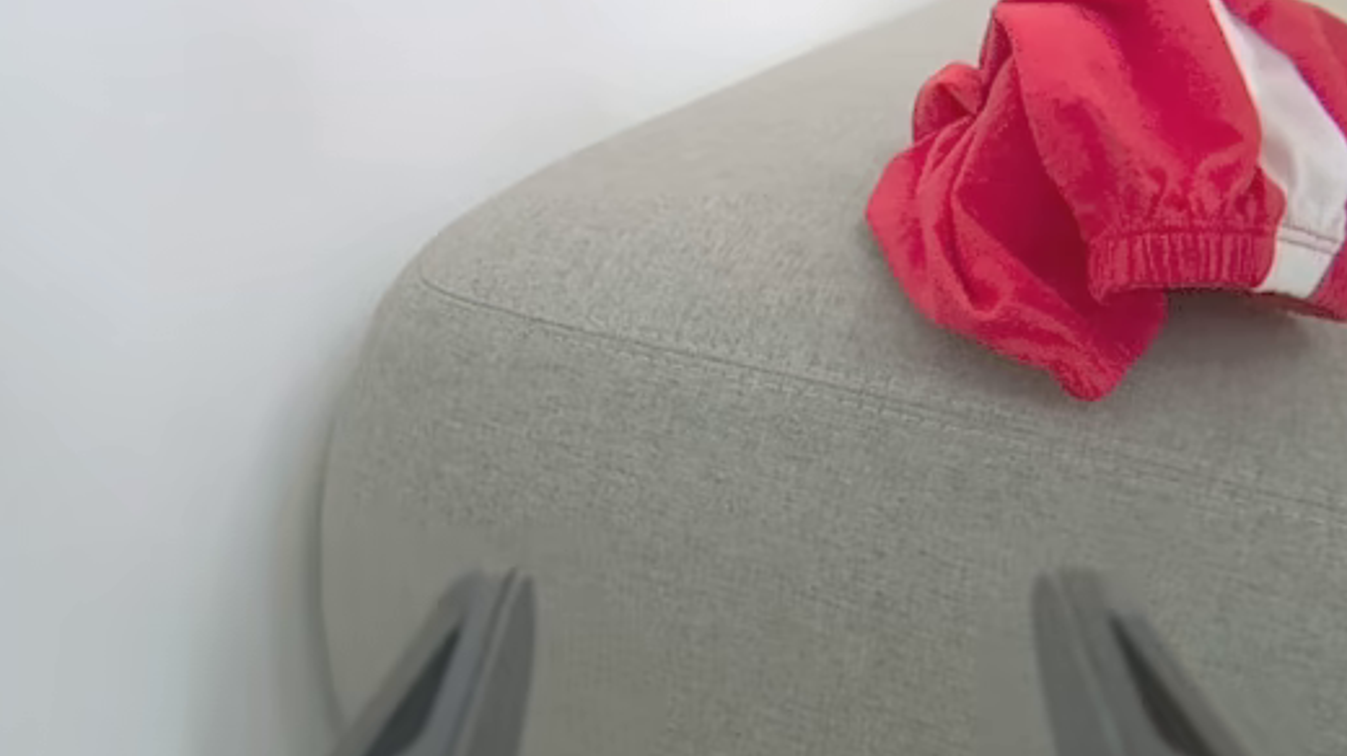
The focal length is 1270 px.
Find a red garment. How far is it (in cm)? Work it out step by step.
Pixel: (1185, 143)
Opposite edges: (1010, 356), (1306, 5)
Span in pixels = √((1306 − 1010)² + (356 − 5)²) = 459 px
Physical span ≈ 13.1 cm
Depth = focal length × physical span ÷ span in pixels = 1270 × 13.1 ÷ 459 = 36.2 cm
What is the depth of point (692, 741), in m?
0.423
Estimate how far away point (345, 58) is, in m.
0.472
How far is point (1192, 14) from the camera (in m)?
0.347
